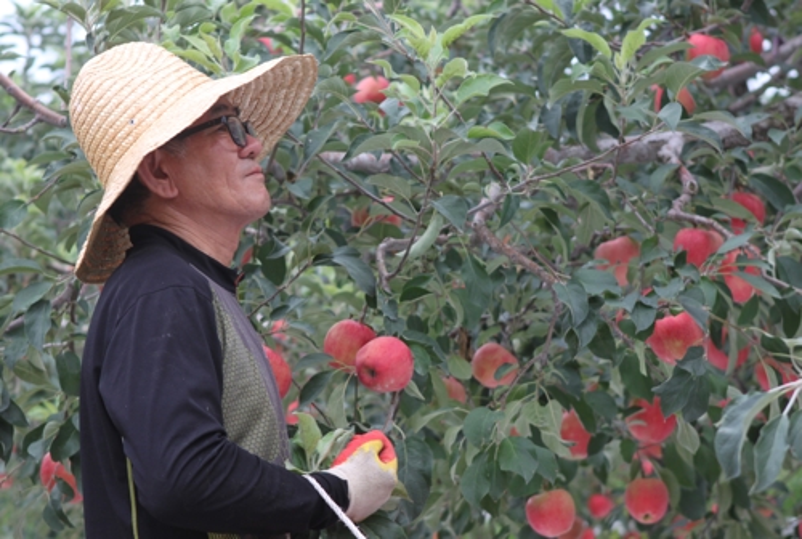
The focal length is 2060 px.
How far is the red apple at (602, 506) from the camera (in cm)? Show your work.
Endpoints: (587, 506), (613, 506)
Real span ≈ 8.0 cm
Span in pixels = 613 − 587 = 26 px
Distance from the camera = focal length × real span ÷ span in pixels = 2060 × 8.0 ÷ 26 = 633.8 cm
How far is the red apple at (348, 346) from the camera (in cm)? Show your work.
Endpoints: (362, 323), (332, 365)
Real span ≈ 9.7 cm
Span in pixels = √((362 − 332)² + (365 − 323)²) = 52 px
Distance from the camera = focal length × real span ÷ span in pixels = 2060 × 9.7 ÷ 52 = 384.3 cm
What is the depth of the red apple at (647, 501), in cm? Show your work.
Endpoints: (646, 478), (647, 524)
Real span ≈ 12.0 cm
Span in pixels = √((647 − 646)² + (524 − 478)²) = 46 px
Distance from the camera = focal length × real span ÷ span in pixels = 2060 × 12.0 ÷ 46 = 537.4 cm
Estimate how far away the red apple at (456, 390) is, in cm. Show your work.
Endpoints: (452, 376), (460, 403)
Real span ≈ 6.7 cm
Span in pixels = √((460 − 452)² + (403 − 376)²) = 28 px
Distance from the camera = focal length × real span ÷ span in pixels = 2060 × 6.7 ÷ 28 = 492.9 cm
